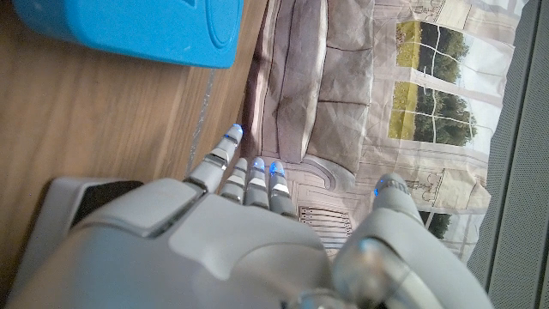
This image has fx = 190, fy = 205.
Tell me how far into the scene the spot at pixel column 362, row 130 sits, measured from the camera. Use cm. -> 56.1cm
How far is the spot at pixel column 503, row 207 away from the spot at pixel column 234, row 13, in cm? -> 166.7cm
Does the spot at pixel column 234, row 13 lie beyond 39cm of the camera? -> Nope
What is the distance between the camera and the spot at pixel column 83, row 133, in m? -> 0.116m
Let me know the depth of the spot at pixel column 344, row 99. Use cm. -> 56.0cm
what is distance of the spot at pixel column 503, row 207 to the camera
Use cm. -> 109.5cm
